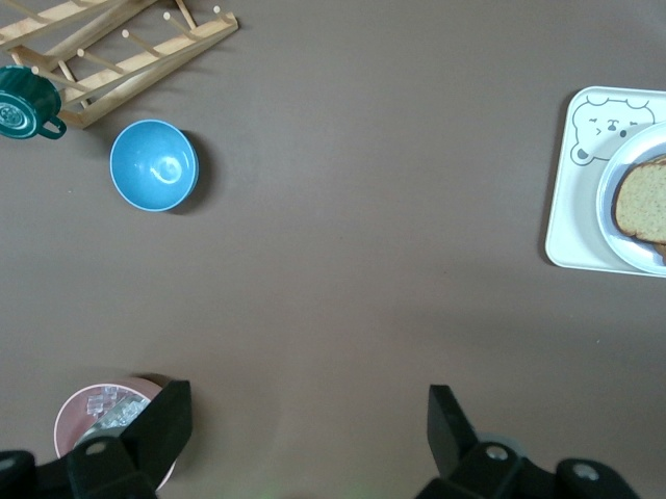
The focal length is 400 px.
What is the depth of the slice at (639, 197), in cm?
54.6
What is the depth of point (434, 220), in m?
0.629
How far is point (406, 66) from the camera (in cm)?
60.5
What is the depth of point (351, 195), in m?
0.635
